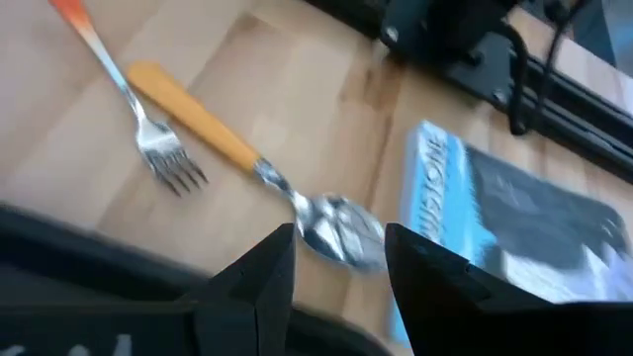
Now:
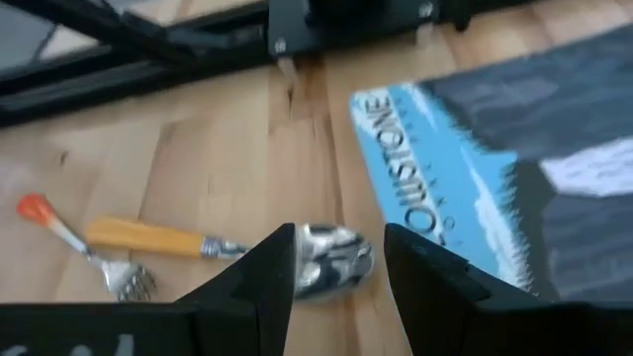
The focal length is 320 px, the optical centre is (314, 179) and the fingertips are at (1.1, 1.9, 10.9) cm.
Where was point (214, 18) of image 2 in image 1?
out of view
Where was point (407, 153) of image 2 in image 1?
[439, 196]
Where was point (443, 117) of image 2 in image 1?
[469, 182]
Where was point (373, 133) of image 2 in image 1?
[425, 160]
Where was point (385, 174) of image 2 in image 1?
[418, 196]
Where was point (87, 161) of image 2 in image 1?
out of view
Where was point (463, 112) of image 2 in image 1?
[482, 188]
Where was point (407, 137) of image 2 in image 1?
[444, 184]
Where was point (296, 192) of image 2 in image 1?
[343, 165]
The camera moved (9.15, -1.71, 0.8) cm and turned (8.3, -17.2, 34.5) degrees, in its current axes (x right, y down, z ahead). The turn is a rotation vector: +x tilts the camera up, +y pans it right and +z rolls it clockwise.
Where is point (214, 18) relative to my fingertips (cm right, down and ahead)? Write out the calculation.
Match in image 1: out of view, so can't triangulate
Estimated depth ≈ 28.3 cm
Right of the camera ≈ -8.9 cm
Down from the camera ≈ -14.4 cm
Offset = (right, down, depth) - fingertips = (-8.9, -14.4, 28.3) - (1.1, 1.9, 10.9) = (-10.0, -16.3, 17.4) cm
Is that point where the fingertips would close? no
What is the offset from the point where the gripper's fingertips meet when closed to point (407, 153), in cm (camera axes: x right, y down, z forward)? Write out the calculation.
Match in image 1: (439, 196)
Lens distortion: small
Corrected for the turn = (439, 196) rotated by (-8.3, 17.2, -34.5) degrees = (562, 128)
Disparity in x = 562 - 407 = 155 px
Pixels from centre = 562 - 314 = 248 px
Depth = (focal length · move right - pixels from centre · move ahead) / disparity = (320 · 9.15 - 248 · 0.8) / 155 = (2928 - 198.4) / 155 = 2729.6 / 155 = 17.6 cm
Right of the camera = (x - centre x) · depth / focal length = (407 - 314) · 17.6 / 320 = 5.1 cm
Down from the camera = (y - centre y) · depth / focal length = (153 - 179) · 17.6 / 320 = -1.4 cm
Offset = (right, down, depth) - fingertips = (5.1, -1.4, 17.6) - (1.1, 1.9, 10.9) = (4.0, -3.3, 6.7) cm
Is that point where the fingertips would close? no
